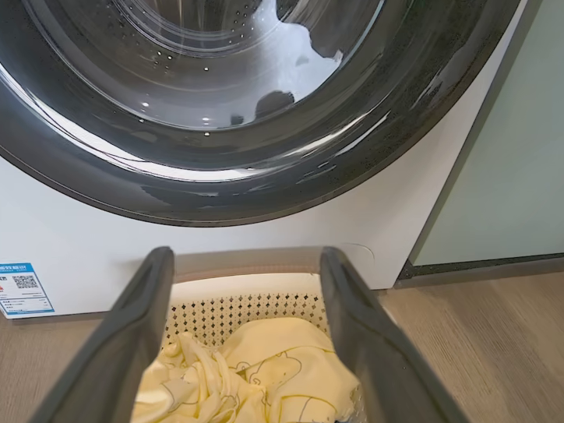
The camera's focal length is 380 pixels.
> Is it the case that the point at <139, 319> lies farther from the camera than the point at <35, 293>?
No.
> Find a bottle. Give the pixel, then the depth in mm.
There isn't a bottle in this view.
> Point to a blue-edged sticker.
<14, 290>
